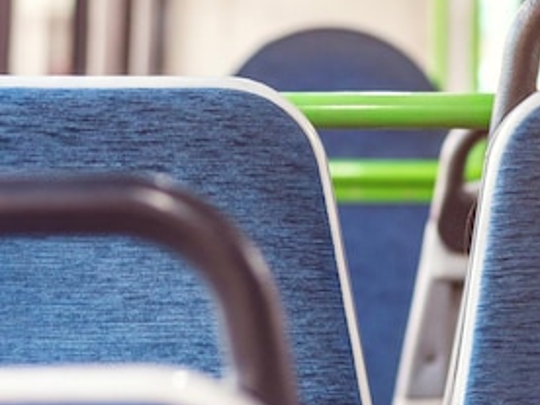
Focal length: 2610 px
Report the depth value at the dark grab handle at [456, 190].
3.029 meters.
